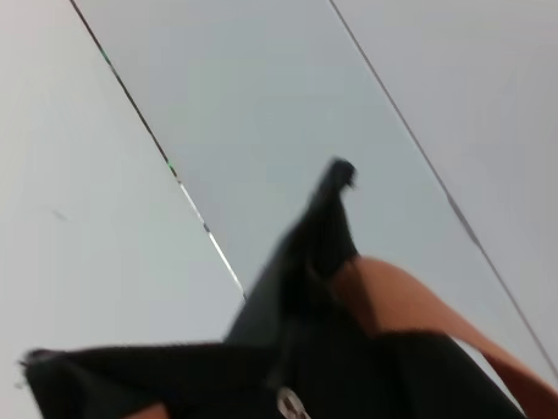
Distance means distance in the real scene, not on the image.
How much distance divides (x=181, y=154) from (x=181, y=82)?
86 mm

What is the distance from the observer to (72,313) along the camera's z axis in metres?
0.87

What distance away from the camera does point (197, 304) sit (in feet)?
3.00

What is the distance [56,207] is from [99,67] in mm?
176

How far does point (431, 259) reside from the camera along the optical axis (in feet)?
2.38

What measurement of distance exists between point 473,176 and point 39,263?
1.656 feet

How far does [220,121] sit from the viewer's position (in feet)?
2.78

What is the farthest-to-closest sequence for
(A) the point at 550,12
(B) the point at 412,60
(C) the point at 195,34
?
1. (C) the point at 195,34
2. (B) the point at 412,60
3. (A) the point at 550,12

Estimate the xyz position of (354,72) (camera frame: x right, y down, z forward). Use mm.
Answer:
(72, -131, 707)

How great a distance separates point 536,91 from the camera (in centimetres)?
59.8

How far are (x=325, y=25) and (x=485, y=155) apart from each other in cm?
19.8

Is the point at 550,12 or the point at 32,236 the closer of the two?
the point at 550,12

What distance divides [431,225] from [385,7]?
0.683ft

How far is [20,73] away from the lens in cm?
90.5

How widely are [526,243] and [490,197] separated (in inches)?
2.01

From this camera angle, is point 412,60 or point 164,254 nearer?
point 412,60

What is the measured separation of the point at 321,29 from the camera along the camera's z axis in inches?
28.16

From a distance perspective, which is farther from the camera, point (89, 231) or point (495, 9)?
point (89, 231)

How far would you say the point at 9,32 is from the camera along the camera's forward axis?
2.954 ft

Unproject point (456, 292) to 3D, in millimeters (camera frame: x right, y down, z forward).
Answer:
(172, 81, 721)

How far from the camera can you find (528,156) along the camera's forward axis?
2.047 feet

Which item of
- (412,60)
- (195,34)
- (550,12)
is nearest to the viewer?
(550,12)

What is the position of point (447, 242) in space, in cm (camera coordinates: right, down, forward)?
(16.1, 3.1, 70.7)
